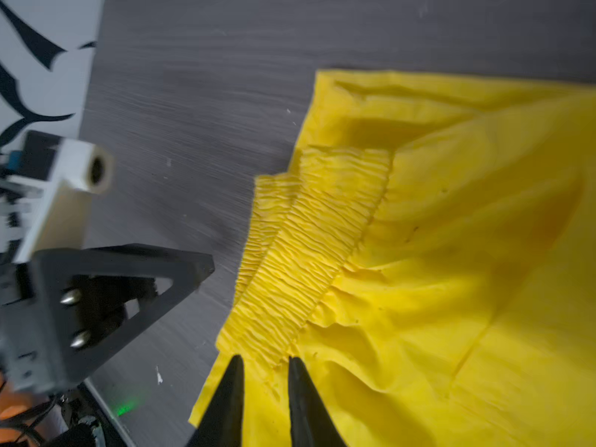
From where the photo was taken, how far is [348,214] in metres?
0.157

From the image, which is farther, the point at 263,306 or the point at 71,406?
the point at 71,406

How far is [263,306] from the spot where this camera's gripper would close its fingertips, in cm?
7.2

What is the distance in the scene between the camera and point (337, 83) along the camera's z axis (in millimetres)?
202

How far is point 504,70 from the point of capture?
0.548 ft

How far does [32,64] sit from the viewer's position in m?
0.353

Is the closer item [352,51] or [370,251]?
[370,251]

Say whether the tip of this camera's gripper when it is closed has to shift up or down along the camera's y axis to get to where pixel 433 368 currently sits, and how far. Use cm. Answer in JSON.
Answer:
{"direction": "down", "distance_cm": 2.1}

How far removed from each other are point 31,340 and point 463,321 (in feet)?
0.717

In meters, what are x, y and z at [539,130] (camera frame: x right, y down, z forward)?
(0.126, -0.046, 0.150)

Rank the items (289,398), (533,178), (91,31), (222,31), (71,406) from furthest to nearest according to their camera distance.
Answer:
(91,31) → (71,406) → (222,31) → (533,178) → (289,398)

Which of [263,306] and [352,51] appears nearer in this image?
[263,306]

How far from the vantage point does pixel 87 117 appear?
0.373m

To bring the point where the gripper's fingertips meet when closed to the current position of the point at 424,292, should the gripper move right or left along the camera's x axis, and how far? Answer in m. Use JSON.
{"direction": "right", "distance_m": 0.082}

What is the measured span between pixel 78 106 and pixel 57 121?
45 mm

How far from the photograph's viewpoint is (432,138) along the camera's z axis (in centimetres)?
16.5

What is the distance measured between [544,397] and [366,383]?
76mm

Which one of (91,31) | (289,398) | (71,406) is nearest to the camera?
(289,398)

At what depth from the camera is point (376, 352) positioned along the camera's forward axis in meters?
0.156

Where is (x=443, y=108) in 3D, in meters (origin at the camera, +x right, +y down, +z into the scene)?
(0.090, -0.068, 0.172)

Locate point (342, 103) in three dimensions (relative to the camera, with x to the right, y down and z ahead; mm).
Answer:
(32, -86, 198)

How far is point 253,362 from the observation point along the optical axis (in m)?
0.164

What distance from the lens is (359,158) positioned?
0.157 meters

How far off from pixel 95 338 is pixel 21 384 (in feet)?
0.119

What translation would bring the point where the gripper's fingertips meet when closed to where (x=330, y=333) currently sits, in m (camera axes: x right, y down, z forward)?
(0.032, 0.015, 0.071)

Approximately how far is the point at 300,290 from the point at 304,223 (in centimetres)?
4.0

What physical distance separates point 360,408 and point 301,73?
23.8 cm
